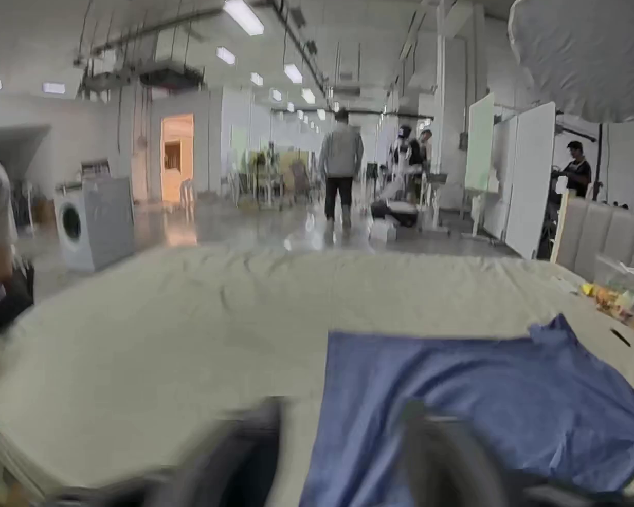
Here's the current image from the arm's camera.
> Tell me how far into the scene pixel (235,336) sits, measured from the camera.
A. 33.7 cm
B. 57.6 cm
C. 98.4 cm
B
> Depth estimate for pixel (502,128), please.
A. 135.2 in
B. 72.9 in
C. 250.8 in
A
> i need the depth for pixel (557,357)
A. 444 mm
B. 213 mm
A
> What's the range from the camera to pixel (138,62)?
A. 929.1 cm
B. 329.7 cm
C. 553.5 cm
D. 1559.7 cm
C
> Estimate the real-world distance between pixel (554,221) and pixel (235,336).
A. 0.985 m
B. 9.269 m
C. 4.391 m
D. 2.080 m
C
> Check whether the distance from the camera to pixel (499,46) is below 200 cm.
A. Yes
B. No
B
